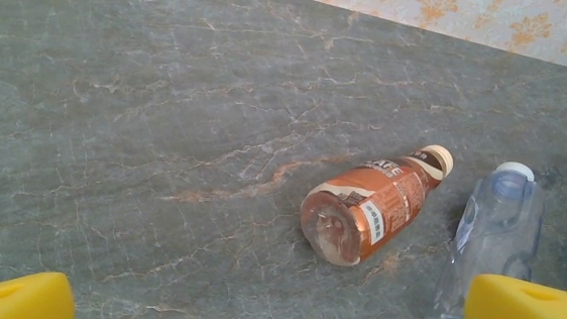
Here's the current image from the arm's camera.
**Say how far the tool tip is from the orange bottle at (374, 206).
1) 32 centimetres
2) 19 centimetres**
2

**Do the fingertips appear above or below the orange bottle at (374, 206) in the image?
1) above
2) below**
2

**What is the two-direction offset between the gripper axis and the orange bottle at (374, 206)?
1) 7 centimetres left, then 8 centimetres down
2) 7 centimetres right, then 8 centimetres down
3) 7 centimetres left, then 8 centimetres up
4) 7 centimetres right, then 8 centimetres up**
2

